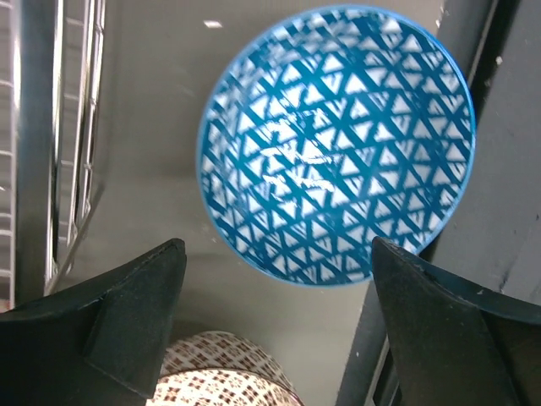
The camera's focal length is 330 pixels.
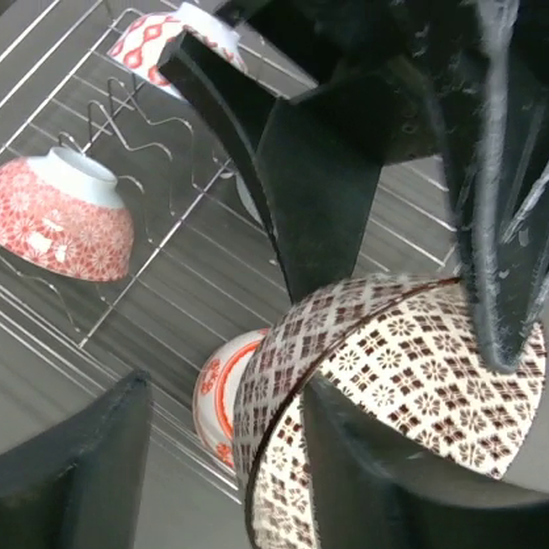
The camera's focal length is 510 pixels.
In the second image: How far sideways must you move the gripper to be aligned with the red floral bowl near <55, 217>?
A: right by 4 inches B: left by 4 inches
B
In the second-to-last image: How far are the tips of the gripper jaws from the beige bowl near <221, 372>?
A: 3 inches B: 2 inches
A
